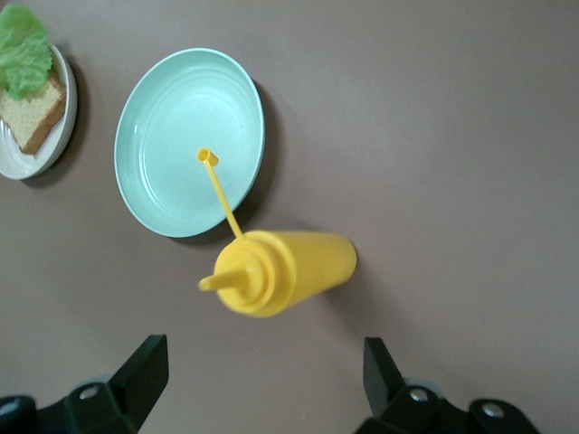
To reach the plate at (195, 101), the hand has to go left.
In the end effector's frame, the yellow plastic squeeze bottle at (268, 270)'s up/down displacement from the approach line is 2.9 cm up.
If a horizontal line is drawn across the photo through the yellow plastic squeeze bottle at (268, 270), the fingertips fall below it.
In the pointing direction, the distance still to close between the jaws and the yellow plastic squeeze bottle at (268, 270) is 2.8 cm.
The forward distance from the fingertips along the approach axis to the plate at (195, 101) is 24.3 cm.
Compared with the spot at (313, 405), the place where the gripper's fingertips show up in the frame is higher.
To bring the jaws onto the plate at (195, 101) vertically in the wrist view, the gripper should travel 16.2 cm up.
